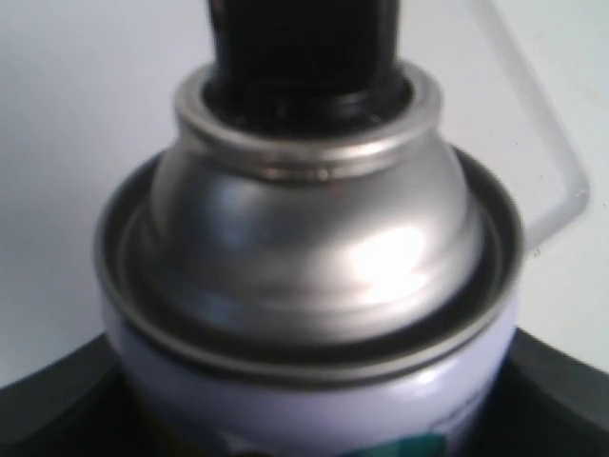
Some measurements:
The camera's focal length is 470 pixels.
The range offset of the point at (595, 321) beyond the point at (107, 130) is 104 mm.
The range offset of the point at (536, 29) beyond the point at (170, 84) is 145 mm.
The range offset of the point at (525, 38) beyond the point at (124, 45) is 141 mm.
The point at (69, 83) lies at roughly 229 mm from the camera.
